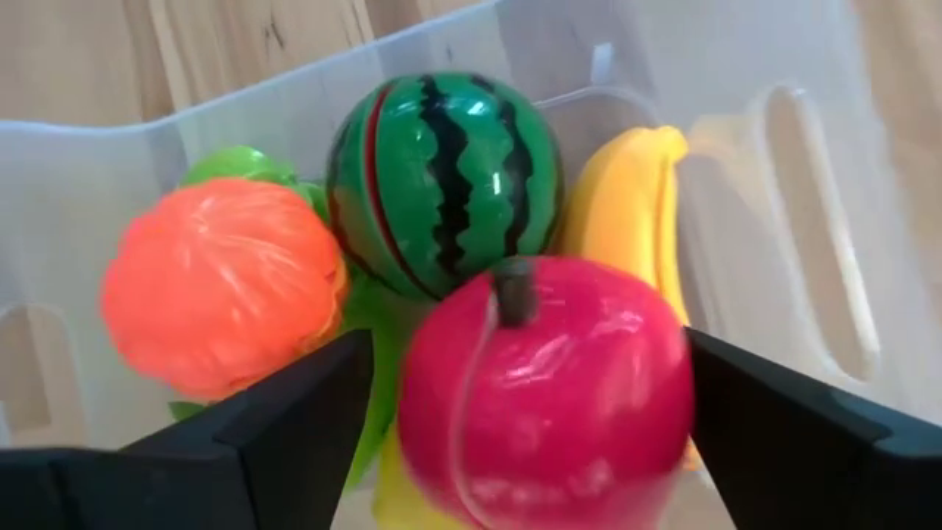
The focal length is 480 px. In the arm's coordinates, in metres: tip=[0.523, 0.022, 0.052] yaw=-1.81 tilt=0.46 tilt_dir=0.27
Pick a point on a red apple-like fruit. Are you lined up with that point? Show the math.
Red apple-like fruit: pixel (545, 390)
Where the gripper would land: (522, 348)
Offset right in the image ≈ 0.009 m
Offset up in the image ≈ -0.003 m
Image right, in the arm's axes = (cos(yaw), sin(yaw)) = (cos(-1.81), sin(-1.81)) = (-0.237, -0.972)
Image up, in the arm's axes = (-sin(yaw), cos(yaw)) = (0.972, -0.237)
Move = offset right * image right + offset up * image up = 0.009 * (-0.237, -0.972) + (-0.003) * (0.972, -0.237) = (-0.005, -0.008) m
Target = tip + move = (0.523, 0.022) + (-0.005, -0.008) = (0.518, 0.014) m
Length of the move = sqrt((-0.005)^2 + (-0.008)^2) = 0.009 m
Lined up (within 0.02 m)? 0.009 < 0.02, so yes
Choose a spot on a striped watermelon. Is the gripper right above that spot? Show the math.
Striped watermelon: pixel (440, 175)
Where the gripper would land: (522, 348)
Offset right in the image ≈ -0.014 m
Offset up in the image ≈ 0.036 m
Image right, in the arm's axes = (cos(yaw), sin(yaw)) = (cos(-1.81), sin(-1.81)) = (-0.237, -0.972)
Image up, in the arm's axes = (-sin(yaw), cos(yaw)) = (0.972, -0.237)
Move = offset right * image right + offset up * image up = -0.014 * (-0.237, -0.972) + 0.036 * (0.972, -0.237) = (0.038, 0.005) m
Target = tip + move = (0.523, 0.022) + (0.038, 0.005) = (0.561, 0.027) m
Length of the move = sqrt(0.038^2 + 0.005^2) = 0.038 m
Lined up (within 0.02 m)? 0.038 >= 0.02, so no
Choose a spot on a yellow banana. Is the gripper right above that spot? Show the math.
Yellow banana: pixel (633, 192)
Where the gripper would land: (522, 348)
Offset right in the image ≈ 0.025 m
Offset up in the image ≈ 0.035 m
Image right, in the arm's axes = (cos(yaw), sin(yaw)) = (cos(-1.81), sin(-1.81)) = (-0.237, -0.972)
Image up, in the arm's axes = (-sin(yaw), cos(yaw)) = (0.972, -0.237)
Move = offset right * image right + offset up * image up = 0.025 * (-0.237, -0.972) + 0.035 * (0.972, -0.237) = (0.028, -0.033) m
Target = tip + move = (0.523, 0.022) + (0.028, -0.033) = (0.551, -0.011) m
Length of the move = sqrt(0.028^2 + (-0.033)^2) = 0.043 m
Lined up (within 0.02 m)? 0.043 >= 0.02, so no
